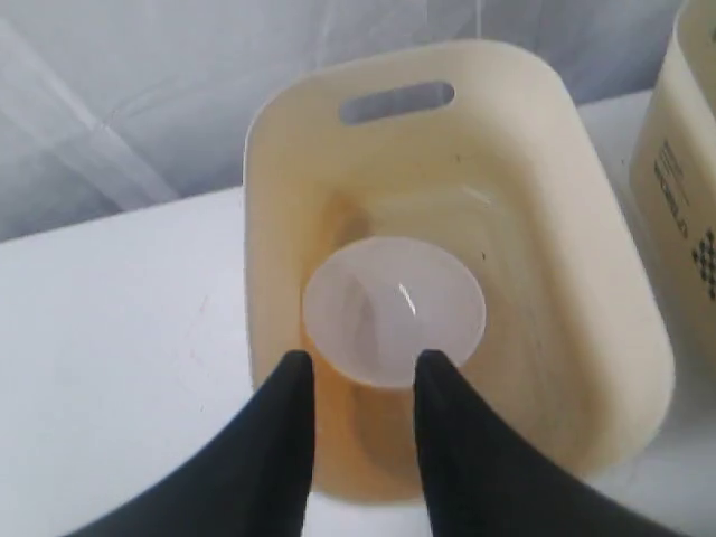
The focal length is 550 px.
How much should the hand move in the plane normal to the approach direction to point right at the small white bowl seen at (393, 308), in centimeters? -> Right: 2.5 cm, then down: 11.2 cm
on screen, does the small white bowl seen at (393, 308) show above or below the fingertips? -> Above
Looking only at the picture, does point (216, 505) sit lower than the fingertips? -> Yes
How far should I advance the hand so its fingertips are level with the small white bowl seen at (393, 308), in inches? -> 10.1 in
